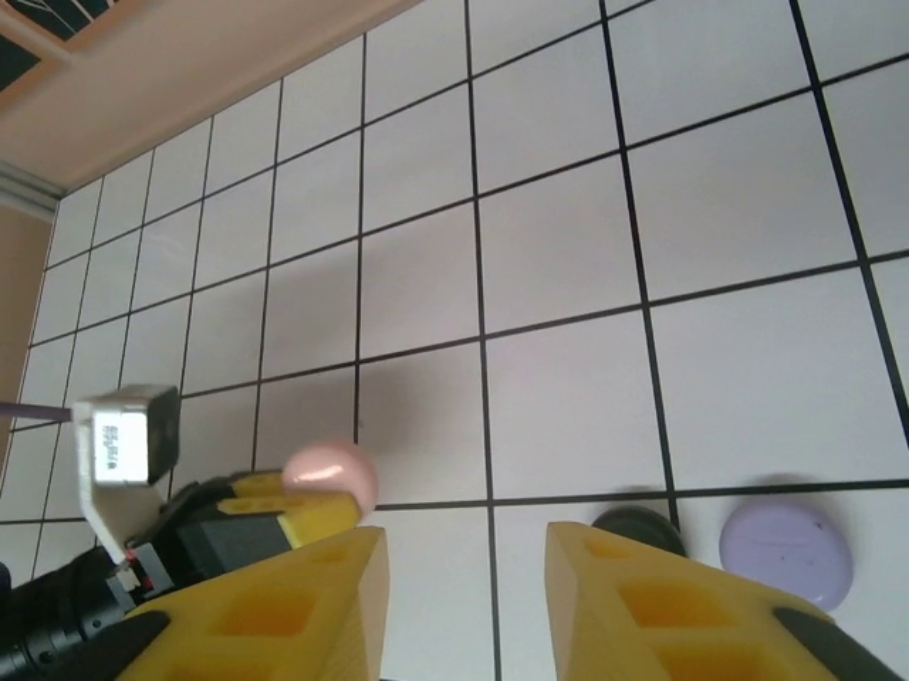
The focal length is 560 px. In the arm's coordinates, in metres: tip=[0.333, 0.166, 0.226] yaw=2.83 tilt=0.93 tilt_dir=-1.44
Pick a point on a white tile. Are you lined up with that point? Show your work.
White tile: at (541, 107)
Where the gripper would land if lowered vertically: (688, 545)
Gap right in the picture ≈ -0.050 m
Gap up in the picture ≈ 0.277 m
Picture right, in the arm's axes = (cos(yaw), sin(yaw)) = (cos(2.83), sin(2.83)) = (-0.952, 0.307)
Picture up, in the arm's axes = (-sin(yaw), cos(yaw)) = (-0.307, -0.952)
Move = gap right × picture right + gap up × picture up = -0.050 × (-0.952, 0.307) + 0.277 × (-0.307, -0.952) = (-0.037, -0.279) m
New position = tip + move = (0.333, 0.166) + (-0.037, -0.279) = (0.296, -0.113) m
Distance to move = √((-0.037)² + (-0.279)²) = 0.281 m
Lined up (within 0.02 m)? 0.281 ≥ 0.02, so no
